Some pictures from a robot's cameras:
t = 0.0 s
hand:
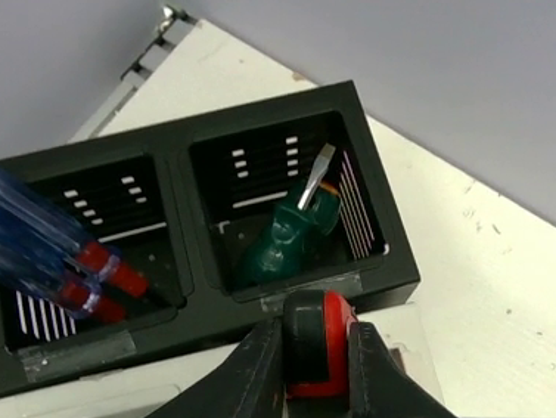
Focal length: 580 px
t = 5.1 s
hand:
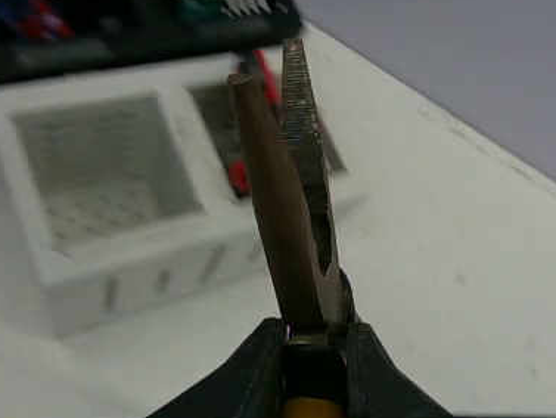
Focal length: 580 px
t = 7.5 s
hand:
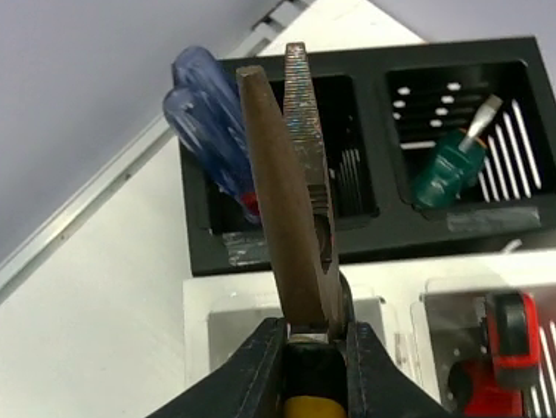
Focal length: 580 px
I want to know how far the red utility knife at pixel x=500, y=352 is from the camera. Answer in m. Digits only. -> 0.197
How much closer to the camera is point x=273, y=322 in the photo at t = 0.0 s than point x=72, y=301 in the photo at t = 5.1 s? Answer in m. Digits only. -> 0.184
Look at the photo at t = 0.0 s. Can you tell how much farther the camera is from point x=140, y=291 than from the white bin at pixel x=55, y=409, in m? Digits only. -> 0.072
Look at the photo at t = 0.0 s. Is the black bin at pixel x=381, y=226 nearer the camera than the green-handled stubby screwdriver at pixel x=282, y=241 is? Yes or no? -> Yes.
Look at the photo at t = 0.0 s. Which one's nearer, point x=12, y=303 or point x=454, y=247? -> point x=12, y=303
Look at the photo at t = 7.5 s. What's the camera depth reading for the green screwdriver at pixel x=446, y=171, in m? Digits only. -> 0.311
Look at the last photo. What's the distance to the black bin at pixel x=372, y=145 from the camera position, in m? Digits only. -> 0.273
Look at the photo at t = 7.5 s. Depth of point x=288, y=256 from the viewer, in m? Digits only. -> 0.121
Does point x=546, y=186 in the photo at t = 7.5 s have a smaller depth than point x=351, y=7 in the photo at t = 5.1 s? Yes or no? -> Yes.
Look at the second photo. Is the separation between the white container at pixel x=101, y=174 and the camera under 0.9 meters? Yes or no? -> Yes.
